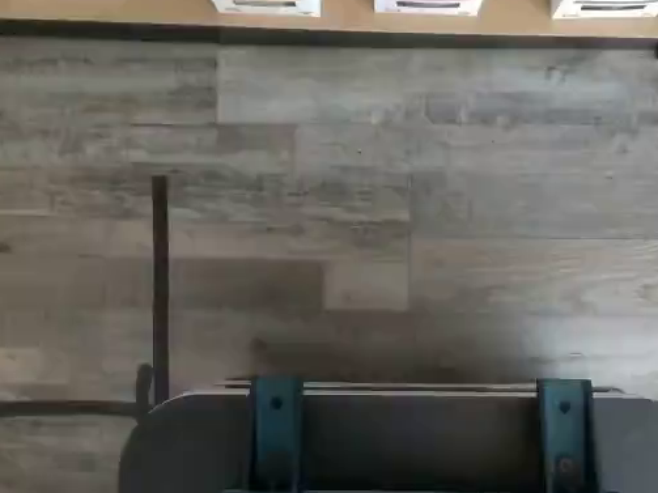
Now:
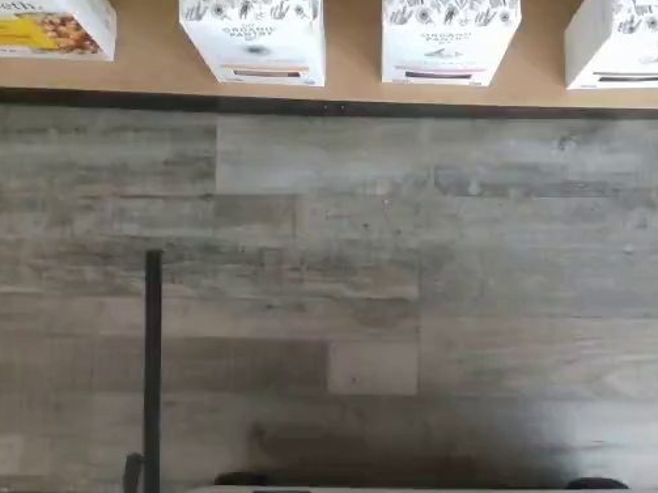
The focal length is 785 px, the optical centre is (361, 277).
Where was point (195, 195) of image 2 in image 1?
[199, 124]
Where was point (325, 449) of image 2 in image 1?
[322, 361]
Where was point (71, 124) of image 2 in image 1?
[80, 56]
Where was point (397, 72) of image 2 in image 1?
[388, 1]
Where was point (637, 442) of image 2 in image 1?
[613, 354]
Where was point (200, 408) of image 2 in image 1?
[206, 323]
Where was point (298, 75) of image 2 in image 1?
[294, 4]
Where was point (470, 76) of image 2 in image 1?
[458, 5]
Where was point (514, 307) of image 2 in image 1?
[500, 230]
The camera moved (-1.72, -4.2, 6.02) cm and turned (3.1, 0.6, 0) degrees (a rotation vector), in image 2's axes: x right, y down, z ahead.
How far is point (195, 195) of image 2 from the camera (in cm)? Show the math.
In image 1: (199, 124)
Lens distortion: small
Corrected for the turn = (199, 124) rotated by (-3.1, -0.6, 0) degrees = (192, 167)
Disparity in y = 167 − 195 = -28 px
Pixels from centre = 167 − 277 = -110 px
Depth = (focal length × move down − pixels from centre × move ahead) / disparity = (785 × (-4.2) − (-110) × 6.02) / (-28) = (-3297 − (-662.2)) / (-28) = -2634.8 / (-28) = 94.1 cm
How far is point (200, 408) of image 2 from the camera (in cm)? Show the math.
In image 1: (206, 323)
Lens distortion: small
Corrected for the turn = (206, 323) rotated by (-3.1, -0.6, 0) degrees = (197, 366)
Disparity in y = 366 − 408 = -42 px
Pixels from centre = 366 − 277 = 89 px
Depth = (focal length × move down − pixels from centre × move ahead) / disparity = (785 × (-4.2) − 89 × 6.02) / (-42) = (-3297 − 535.78) / (-42) = -3832.78 / (-42) = 91.3 cm
